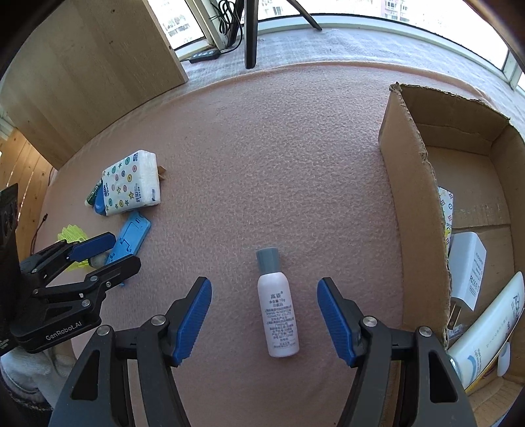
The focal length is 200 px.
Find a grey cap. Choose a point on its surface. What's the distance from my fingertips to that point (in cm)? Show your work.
Where the fingertips would meet: pixel (265, 284), depth ≈ 12.9 cm
Grey cap: pixel (268, 261), depth ≈ 12.8 cm
Ahead = object depth - fingertip depth = 12.8 - 12.9 = -0.1 cm
Right of the fingertips ≈ 0.2 cm
Down from the fingertips ≈ -1.6 cm
Total distance = √(ahead² + right² + down²) = √((-0.1)² + 0.2² + (-1.6)²) = 1.6 cm
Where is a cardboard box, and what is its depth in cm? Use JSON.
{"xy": [413, 184], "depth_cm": 9.0}
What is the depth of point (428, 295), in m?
0.074
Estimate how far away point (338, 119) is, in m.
0.161
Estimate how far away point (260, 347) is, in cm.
12.8
